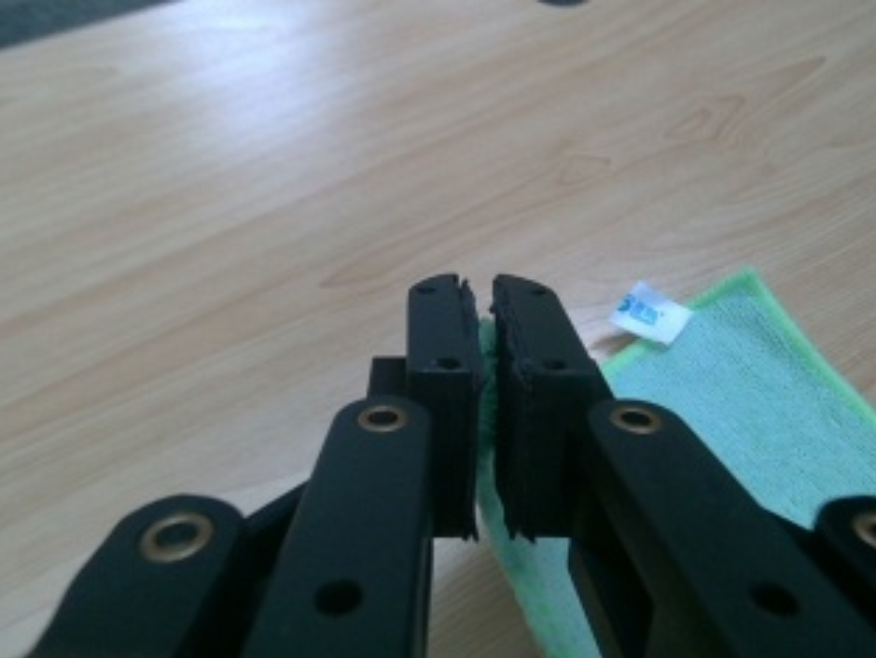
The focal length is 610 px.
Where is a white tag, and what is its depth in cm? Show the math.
Pixel: (647, 315)
Opposite edges: (624, 299), (679, 333)
Size in the image = √((679 − 624)² + (333 − 299)²) = 65 px
Actual size ≈ 2.5 cm
Distance from the camera = focal length × actual size ÷ size in the image = 610 × 2.5 ÷ 65 = 23.5 cm
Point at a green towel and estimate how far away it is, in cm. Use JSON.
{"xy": [740, 376], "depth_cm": 24.0}
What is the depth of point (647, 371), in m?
0.239
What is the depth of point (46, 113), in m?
0.285
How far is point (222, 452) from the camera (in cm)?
21.4
